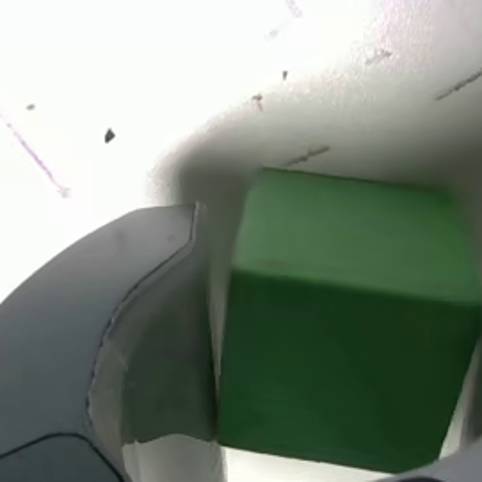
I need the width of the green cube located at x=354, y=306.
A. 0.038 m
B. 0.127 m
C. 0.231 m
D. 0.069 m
A
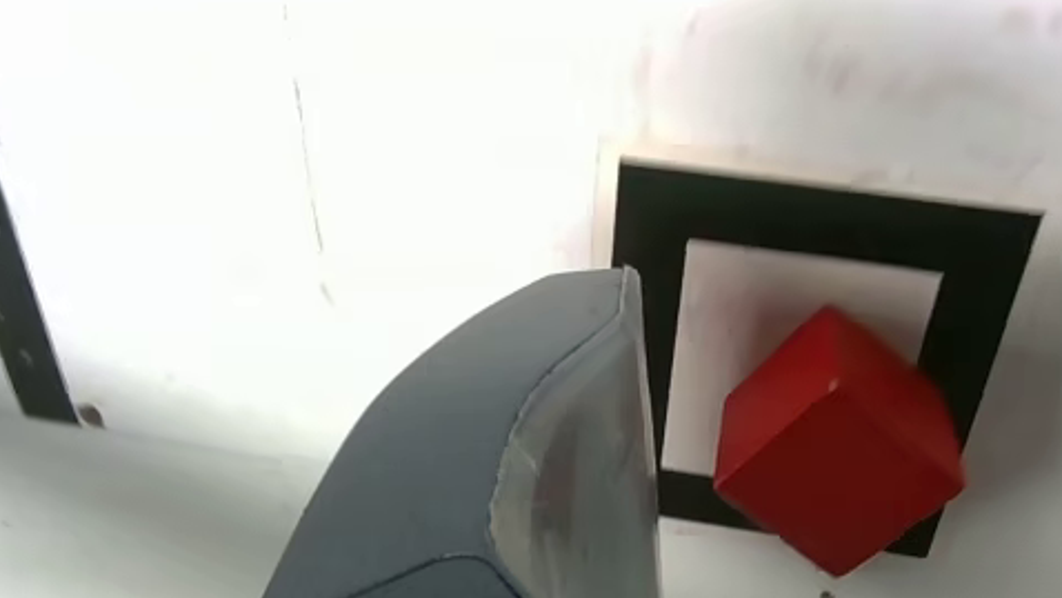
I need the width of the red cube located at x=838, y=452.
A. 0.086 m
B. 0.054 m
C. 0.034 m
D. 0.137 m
B
